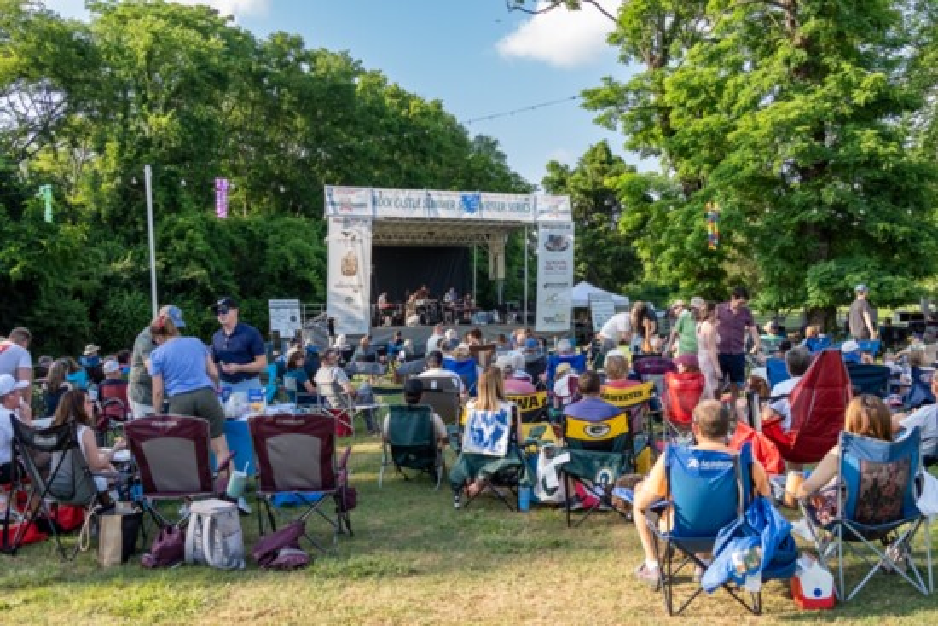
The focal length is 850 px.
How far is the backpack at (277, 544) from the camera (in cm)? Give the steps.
Edges: (251, 555), (309, 556)
Real size ≈ 30.3 cm
Apparent size = √((309 − 251)² + (556 − 555)²) = 58 px
Depth = focal length × real size ÷ apparent size = 850 × 30.3 ÷ 58 = 444.1 cm
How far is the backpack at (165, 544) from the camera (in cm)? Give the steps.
Edges: (141, 556), (184, 556)
Real size ≈ 22.8 cm
Apparent size = 184 − 141 = 43 px
Depth = focal length × real size ÷ apparent size = 850 × 22.8 ÷ 43 = 450.7 cm
